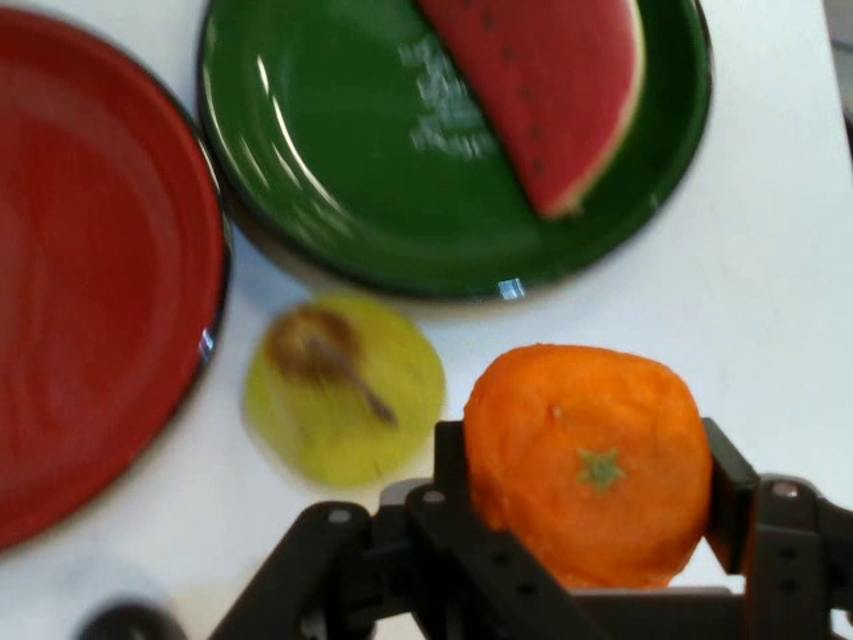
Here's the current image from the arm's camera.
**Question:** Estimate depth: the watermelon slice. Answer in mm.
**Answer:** about 348 mm

